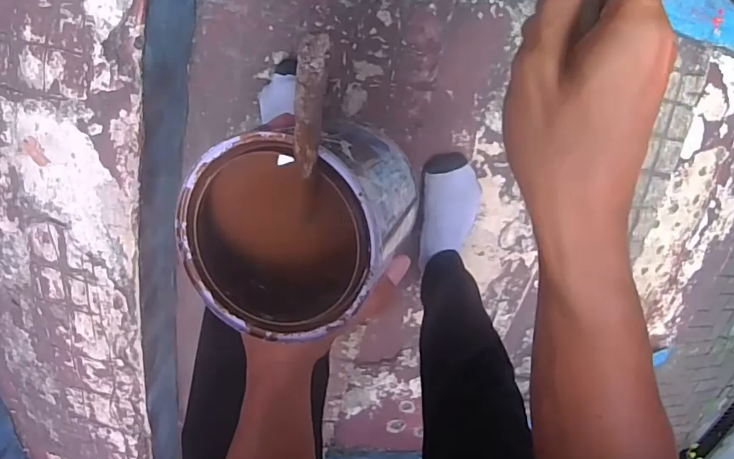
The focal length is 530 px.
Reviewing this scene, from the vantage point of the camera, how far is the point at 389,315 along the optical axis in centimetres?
120.8

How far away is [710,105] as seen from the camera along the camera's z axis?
1.330 m

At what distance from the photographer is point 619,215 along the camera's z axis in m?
0.213

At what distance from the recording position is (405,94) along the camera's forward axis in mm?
773

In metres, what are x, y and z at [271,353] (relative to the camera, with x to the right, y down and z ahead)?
(-0.062, 0.085, 0.344)

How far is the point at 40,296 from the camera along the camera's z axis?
0.737 metres

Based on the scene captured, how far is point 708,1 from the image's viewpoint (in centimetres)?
96.3

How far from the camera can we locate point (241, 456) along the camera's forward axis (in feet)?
1.184

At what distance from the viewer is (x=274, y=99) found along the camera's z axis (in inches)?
29.13

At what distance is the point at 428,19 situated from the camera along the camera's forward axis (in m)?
0.709

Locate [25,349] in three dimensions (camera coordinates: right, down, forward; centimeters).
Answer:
(-62.6, 26.0, 82.1)

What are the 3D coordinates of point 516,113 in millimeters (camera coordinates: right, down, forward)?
(64, -47, 213)
